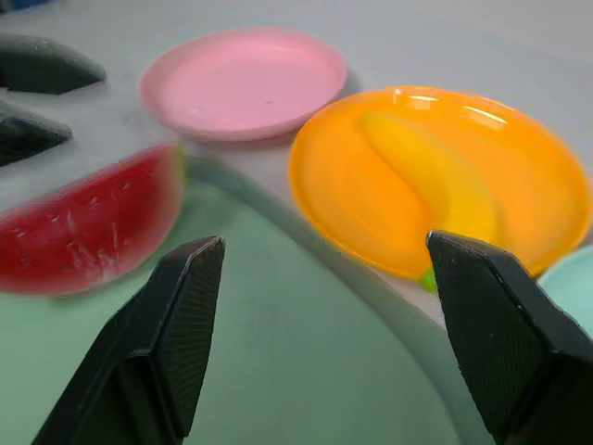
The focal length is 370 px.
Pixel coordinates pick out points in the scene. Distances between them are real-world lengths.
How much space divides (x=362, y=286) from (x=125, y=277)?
14.9 centimetres

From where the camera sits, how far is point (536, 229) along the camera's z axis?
0.226m

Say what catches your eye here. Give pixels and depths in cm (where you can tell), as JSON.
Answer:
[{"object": "banana", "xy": [435, 177], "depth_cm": 26.3}, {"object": "wedge", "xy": [89, 228], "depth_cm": 20.4}, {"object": "mint plate", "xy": [569, 273]}]

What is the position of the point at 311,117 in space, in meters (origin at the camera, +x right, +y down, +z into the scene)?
(0.017, -0.089, 0.309)

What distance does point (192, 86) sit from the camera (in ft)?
1.255

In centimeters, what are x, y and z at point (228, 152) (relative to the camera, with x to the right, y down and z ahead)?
(-5.3, -5.9, 30.6)

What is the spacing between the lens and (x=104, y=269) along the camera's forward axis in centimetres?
22.1

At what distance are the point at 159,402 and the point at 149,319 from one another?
0.047ft

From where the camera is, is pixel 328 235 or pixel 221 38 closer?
pixel 328 235

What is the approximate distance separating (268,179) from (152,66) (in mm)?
206

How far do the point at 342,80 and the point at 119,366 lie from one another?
0.343 meters

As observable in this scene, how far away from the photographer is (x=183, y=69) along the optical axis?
0.405m

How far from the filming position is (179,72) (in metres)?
0.398

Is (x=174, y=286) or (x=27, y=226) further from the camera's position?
(x=27, y=226)

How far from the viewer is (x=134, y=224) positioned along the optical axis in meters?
0.217

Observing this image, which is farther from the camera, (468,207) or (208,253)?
(468,207)

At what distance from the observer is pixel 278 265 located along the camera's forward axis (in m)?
0.229

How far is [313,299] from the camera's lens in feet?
0.695
